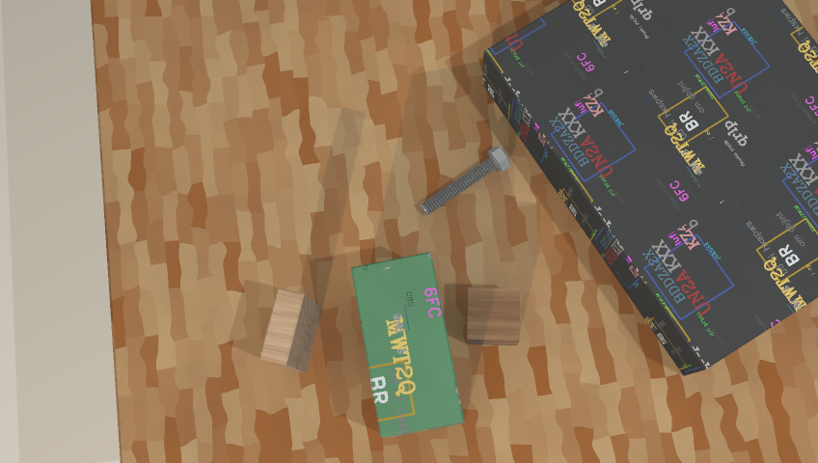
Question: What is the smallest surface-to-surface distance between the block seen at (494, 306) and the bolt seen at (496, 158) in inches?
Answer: 1.9 inches

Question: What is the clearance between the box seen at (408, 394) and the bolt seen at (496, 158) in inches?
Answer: 1.2 inches

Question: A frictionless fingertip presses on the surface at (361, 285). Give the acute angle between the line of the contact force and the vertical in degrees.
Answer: 1 deg

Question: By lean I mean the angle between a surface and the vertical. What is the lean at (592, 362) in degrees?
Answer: 90 deg

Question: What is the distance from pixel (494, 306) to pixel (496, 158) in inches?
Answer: 3.3 inches

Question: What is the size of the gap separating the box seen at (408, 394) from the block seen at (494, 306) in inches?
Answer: 0.4 inches

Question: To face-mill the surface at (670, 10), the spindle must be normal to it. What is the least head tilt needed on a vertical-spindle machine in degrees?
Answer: 0 deg

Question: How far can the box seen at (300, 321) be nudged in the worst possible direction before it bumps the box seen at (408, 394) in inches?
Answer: 1.0 inches

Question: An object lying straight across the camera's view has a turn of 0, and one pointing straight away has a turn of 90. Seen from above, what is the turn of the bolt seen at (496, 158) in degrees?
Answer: 34 deg

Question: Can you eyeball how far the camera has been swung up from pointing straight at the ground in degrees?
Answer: 13 deg

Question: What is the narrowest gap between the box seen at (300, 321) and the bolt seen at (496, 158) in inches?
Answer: 3.0 inches

